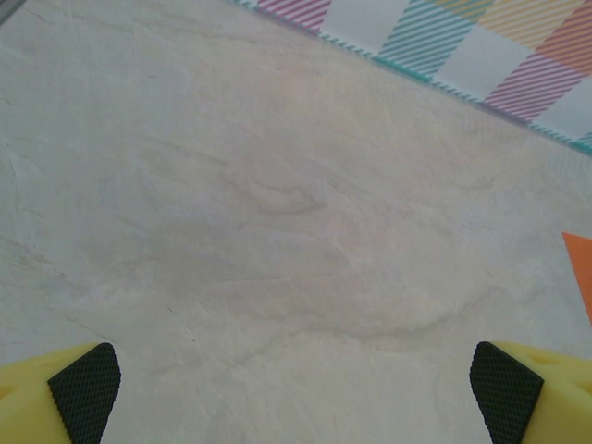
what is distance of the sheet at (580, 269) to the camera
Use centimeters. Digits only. 41.7
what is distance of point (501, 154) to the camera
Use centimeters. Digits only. 46.9
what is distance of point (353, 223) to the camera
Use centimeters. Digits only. 34.6
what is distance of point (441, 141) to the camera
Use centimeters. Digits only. 44.3
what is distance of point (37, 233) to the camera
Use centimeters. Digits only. 25.6
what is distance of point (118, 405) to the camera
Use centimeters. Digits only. 22.6
